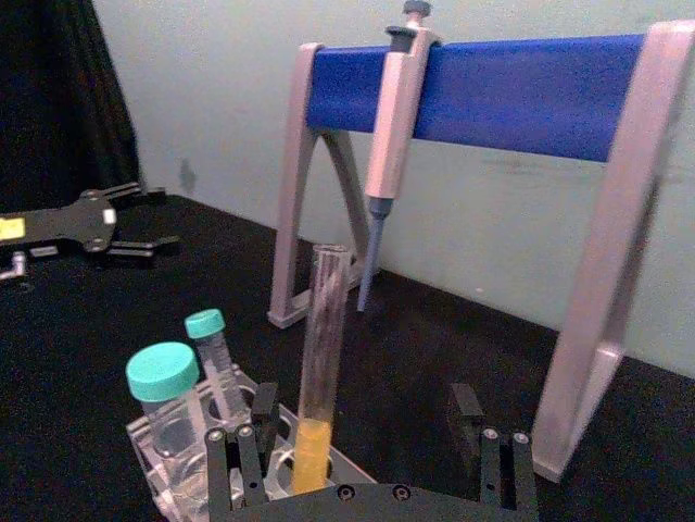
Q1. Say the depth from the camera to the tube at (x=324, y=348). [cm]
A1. around 20.6 centimeters

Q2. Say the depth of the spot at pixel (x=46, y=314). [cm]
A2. around 50.2 centimeters

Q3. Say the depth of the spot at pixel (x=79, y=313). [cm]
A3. around 50.2 centimeters

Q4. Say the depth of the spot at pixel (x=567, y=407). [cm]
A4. around 27.0 centimeters

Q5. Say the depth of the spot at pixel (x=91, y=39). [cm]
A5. around 83.5 centimeters

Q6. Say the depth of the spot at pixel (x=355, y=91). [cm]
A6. around 35.5 centimeters

